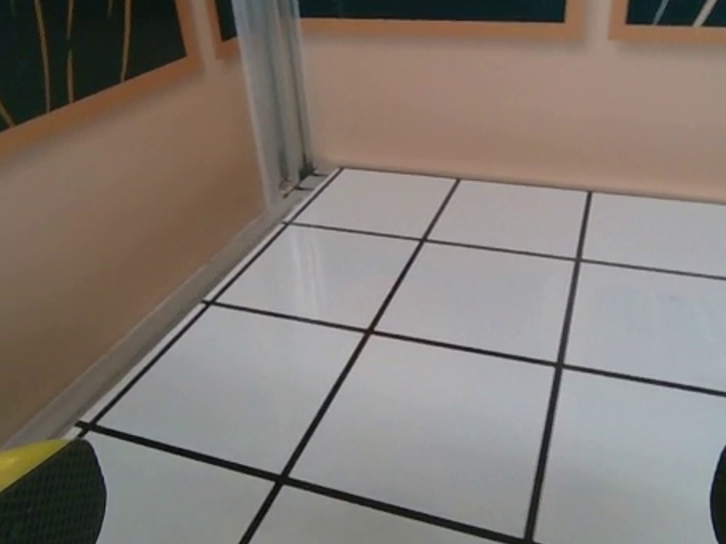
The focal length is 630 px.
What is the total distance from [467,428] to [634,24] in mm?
318

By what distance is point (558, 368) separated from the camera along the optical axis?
30.4cm

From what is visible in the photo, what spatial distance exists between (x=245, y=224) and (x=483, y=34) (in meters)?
0.242

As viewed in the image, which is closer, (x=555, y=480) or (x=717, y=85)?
(x=555, y=480)

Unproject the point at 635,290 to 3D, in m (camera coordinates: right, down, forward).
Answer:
(0.155, 0.010, 0.351)

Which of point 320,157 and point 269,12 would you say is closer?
point 269,12

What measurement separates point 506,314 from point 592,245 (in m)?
0.095

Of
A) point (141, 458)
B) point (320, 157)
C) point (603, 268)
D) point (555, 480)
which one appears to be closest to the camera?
point (555, 480)

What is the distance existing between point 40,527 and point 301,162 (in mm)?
503

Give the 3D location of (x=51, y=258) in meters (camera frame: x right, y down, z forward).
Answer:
(-0.170, -0.008, 0.353)

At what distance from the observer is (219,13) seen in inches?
18.75

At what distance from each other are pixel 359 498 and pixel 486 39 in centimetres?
35.6

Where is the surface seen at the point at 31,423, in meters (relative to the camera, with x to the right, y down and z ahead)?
(-0.177, 0.080, 0.349)

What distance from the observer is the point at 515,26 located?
45.6 cm

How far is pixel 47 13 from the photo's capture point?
1.110ft

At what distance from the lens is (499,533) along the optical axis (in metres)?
0.234

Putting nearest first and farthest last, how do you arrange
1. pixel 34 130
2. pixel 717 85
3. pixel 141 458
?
pixel 141 458, pixel 34 130, pixel 717 85

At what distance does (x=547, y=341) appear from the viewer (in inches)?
12.66

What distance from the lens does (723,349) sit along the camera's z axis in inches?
11.97

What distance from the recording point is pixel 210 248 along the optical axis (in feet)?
1.592

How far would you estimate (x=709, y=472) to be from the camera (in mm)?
246

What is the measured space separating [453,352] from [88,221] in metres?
0.225

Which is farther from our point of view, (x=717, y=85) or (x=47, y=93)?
(x=717, y=85)
